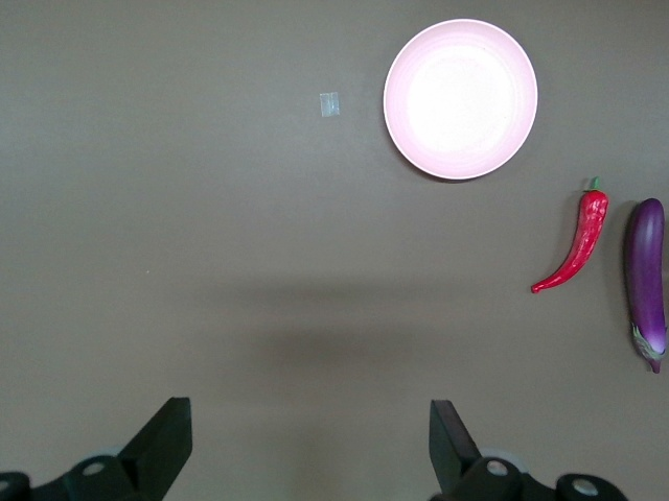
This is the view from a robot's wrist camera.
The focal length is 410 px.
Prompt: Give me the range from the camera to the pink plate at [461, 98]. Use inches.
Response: 20.7 inches.

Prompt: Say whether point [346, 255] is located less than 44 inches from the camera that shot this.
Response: Yes.

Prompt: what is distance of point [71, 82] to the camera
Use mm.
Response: 540 millimeters.

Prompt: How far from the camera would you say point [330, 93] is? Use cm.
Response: 53.7 centimeters.

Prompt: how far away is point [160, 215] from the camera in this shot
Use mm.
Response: 567 millimeters.

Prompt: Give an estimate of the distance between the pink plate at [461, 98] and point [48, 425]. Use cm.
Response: 77.5 centimeters.

